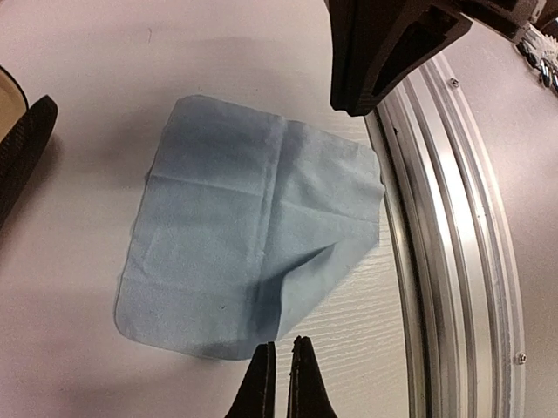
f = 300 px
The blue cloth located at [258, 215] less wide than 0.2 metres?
yes

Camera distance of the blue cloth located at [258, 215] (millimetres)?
156 millimetres

